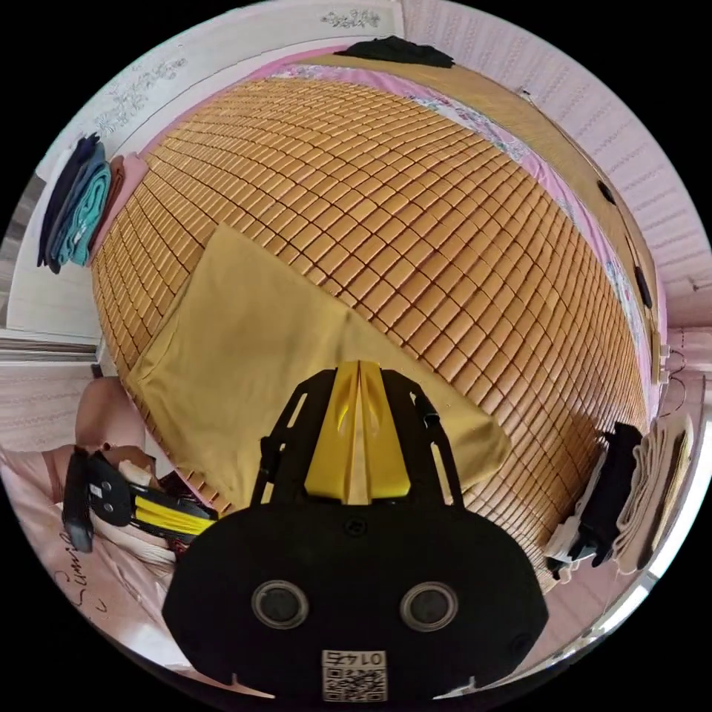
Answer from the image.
Does the point at (305, 309) or the point at (380, 466) sit farther from the camera?
Answer: point at (305, 309)
Which of these two is further from the camera: the point at (417, 360), the point at (294, 472)?
Answer: point at (417, 360)
Along the viewing direction, how far away is the point at (381, 457), in cm? Leave out the unit.
Answer: 6.7
What's the distance from my viewpoint to the point at (272, 289), in cm? Leave out the unit.
Answer: 23.4
